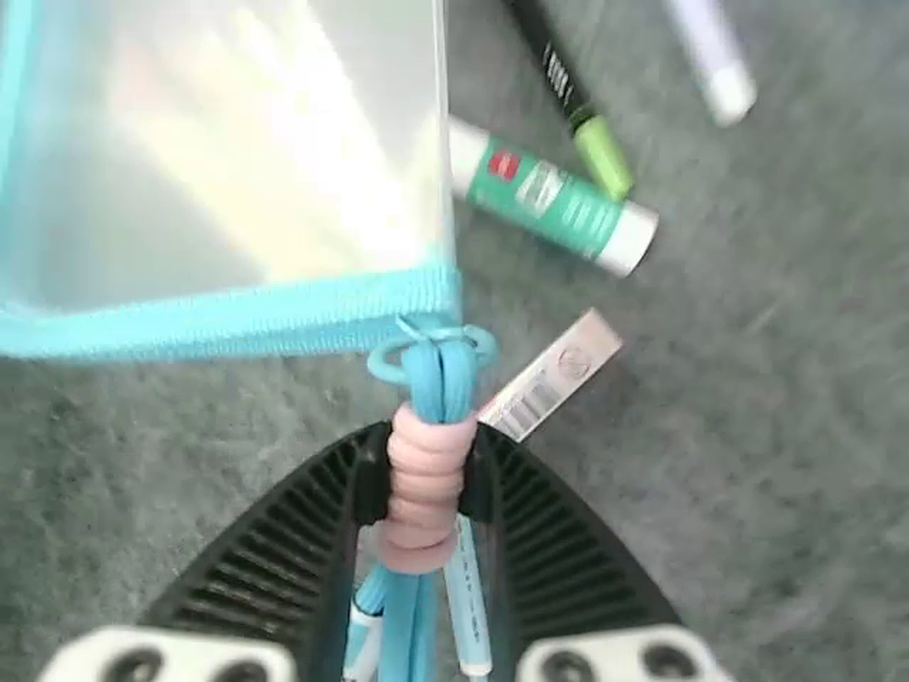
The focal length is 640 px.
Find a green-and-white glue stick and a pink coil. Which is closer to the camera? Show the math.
Green-and-white glue stick: at (497, 176), depth ≈ 21.3 cm
Pink coil: at (428, 453), depth ≈ 12.2 cm
Comparison: 12.2 < 21.3
Closer: pink coil
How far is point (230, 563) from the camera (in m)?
0.089
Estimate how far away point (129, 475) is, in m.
0.215
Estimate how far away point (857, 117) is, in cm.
23.4
